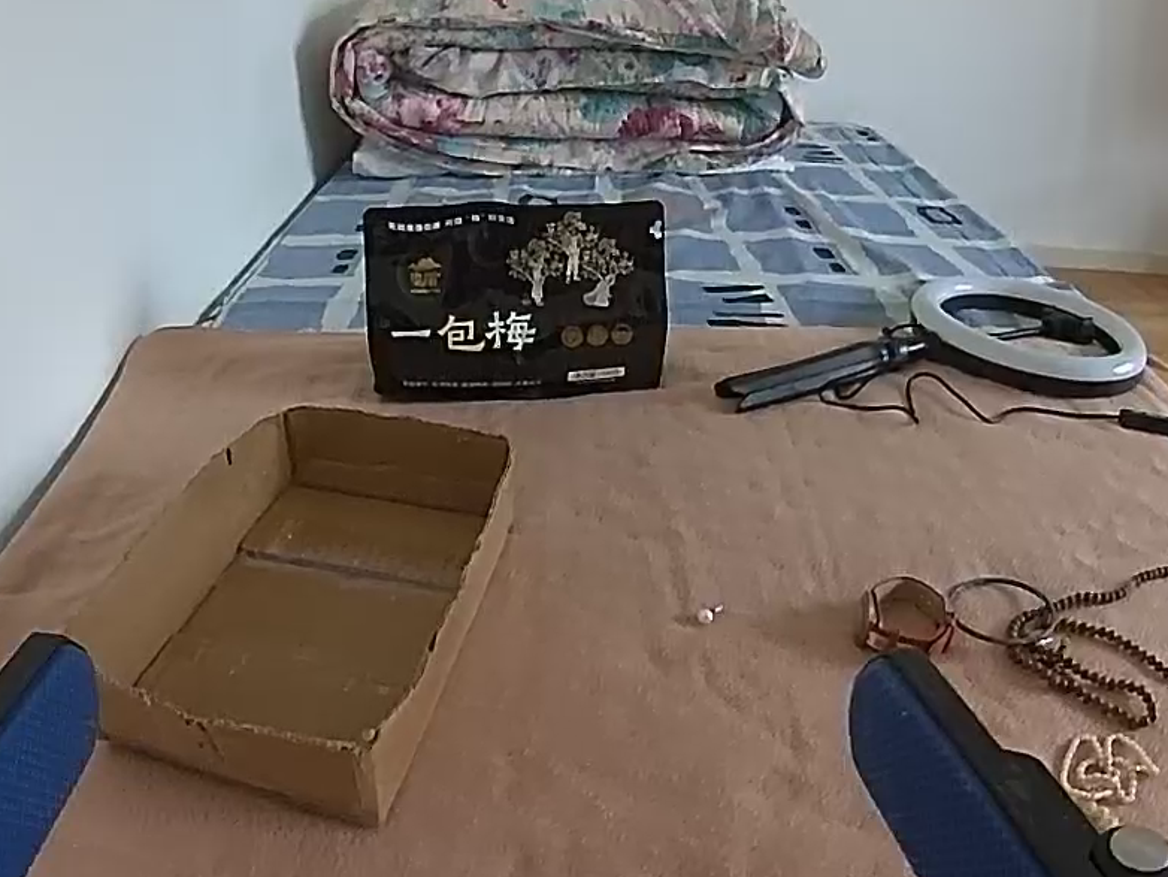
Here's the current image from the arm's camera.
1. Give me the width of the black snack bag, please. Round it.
15 centimeters
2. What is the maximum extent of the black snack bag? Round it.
23 centimeters
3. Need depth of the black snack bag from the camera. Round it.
70 centimeters
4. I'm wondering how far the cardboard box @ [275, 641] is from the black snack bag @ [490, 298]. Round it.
32 centimeters
